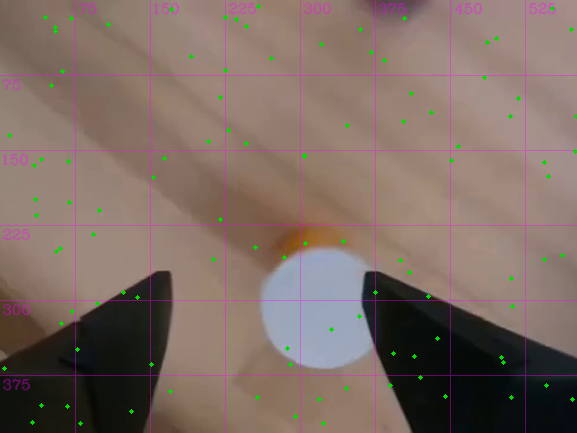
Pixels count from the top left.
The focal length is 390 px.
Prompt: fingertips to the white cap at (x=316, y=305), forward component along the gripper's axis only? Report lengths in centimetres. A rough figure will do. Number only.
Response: 3

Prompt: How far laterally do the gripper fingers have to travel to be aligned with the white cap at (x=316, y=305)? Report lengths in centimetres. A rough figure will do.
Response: 2 right

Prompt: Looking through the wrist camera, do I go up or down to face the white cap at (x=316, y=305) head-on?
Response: down

